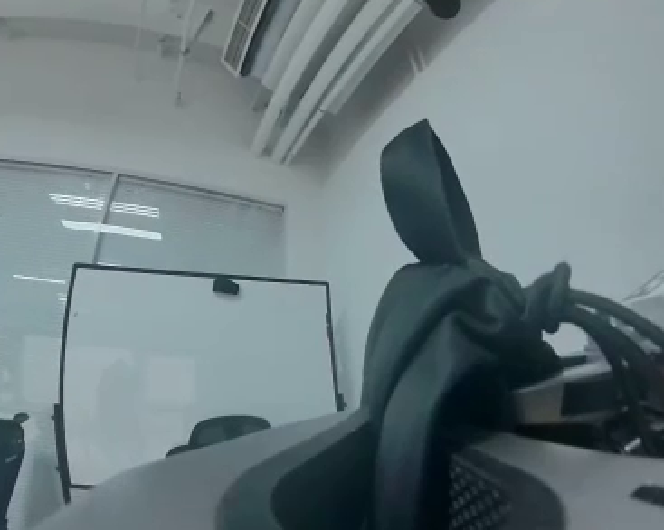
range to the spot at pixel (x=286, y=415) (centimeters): 116
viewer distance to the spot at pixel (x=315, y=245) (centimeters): 191
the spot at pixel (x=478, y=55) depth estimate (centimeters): 99
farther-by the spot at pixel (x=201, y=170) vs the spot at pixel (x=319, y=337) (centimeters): 36
